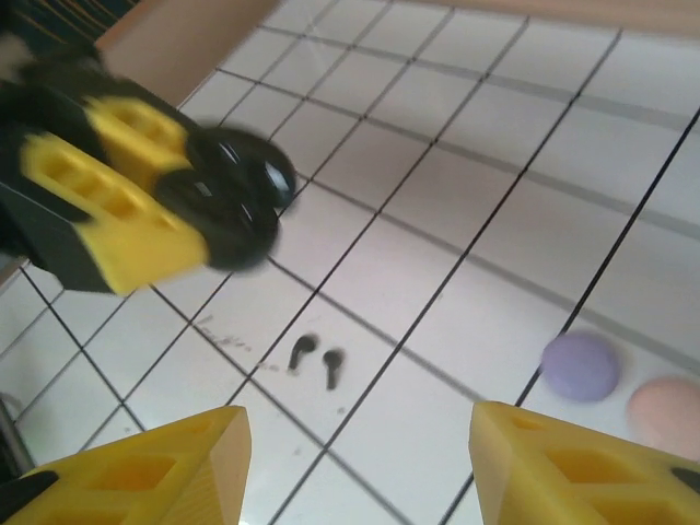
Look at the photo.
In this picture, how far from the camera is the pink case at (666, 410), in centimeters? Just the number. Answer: 26.5
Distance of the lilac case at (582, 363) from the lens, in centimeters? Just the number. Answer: 29.3
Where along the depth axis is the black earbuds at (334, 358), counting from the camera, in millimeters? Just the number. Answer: 371
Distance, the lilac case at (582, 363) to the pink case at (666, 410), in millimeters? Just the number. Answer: 52
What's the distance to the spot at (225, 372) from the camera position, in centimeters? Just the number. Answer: 40.4
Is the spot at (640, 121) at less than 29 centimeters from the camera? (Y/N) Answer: N
